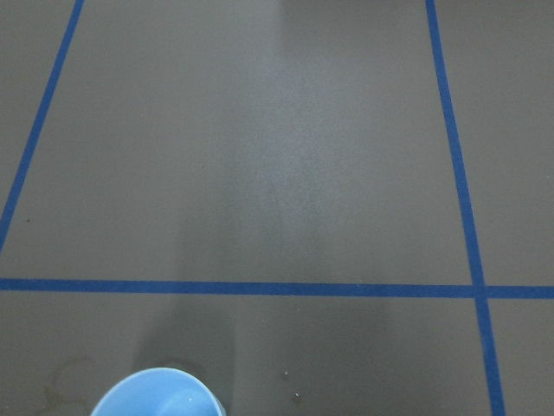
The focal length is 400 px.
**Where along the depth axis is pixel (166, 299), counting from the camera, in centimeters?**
about 32.2 cm

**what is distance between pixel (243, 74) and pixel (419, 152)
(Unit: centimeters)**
about 18.9 cm

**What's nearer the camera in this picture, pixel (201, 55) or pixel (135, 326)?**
pixel (135, 326)

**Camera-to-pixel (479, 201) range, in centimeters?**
about 35.2 cm

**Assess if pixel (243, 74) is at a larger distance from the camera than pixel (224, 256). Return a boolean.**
true

